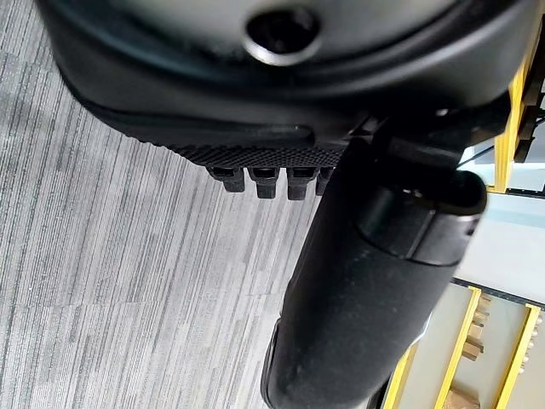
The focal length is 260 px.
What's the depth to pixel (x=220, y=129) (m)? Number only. 0.064
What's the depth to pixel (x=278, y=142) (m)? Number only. 0.071
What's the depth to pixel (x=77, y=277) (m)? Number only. 0.547
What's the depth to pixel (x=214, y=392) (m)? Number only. 0.964
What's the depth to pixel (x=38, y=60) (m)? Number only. 0.423
